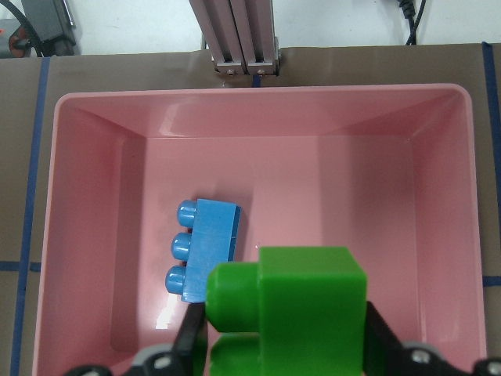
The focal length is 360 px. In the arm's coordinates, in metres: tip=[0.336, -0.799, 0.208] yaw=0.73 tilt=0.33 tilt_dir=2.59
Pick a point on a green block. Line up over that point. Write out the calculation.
Green block: at (300, 298)
Spot straight below the gripper: (278, 319)
Offset right in the image ≈ 0.009 m
Offset up in the image ≈ 0.012 m
Image right, in the arm's axes = (cos(yaw), sin(yaw)) = (cos(0.73), sin(0.73)) = (0.745, 0.667)
Image up, in the arm's axes = (-sin(yaw), cos(yaw)) = (-0.667, 0.745)
Move = offset right * image right + offset up * image up = 0.009 * (0.745, 0.667) + 0.012 * (-0.667, 0.745) = (-0.001, 0.015) m
Target = tip + move = (0.336, -0.799) + (-0.001, 0.015) = (0.335, -0.784) m
Distance to move = sqrt((-0.001)^2 + 0.015^2) = 0.015 m
Already lined up (within 0.02 m)? 0.015 < 0.02, so yes
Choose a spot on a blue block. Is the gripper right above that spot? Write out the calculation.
Blue block: at (207, 247)
Spot straight below the gripper: (278, 319)
Offset right in the image ≈ -0.069 m
Offset up in the image ≈ 0.039 m
Image right, in the arm's axes = (cos(yaw), sin(yaw)) = (cos(0.73), sin(0.73)) = (0.745, 0.667)
Image up, in the arm's axes = (-sin(yaw), cos(yaw)) = (-0.667, 0.745)
Move = offset right * image right + offset up * image up = -0.069 * (0.745, 0.667) + 0.039 * (-0.667, 0.745) = (-0.077, -0.017) m
Target = tip + move = (0.336, -0.799) + (-0.077, -0.017) = (0.259, -0.816) m
Distance to move = sqrt((-0.077)^2 + (-0.017)^2) = 0.079 m
Lined up (within 0.02 m)? 0.079 >= 0.02, so no
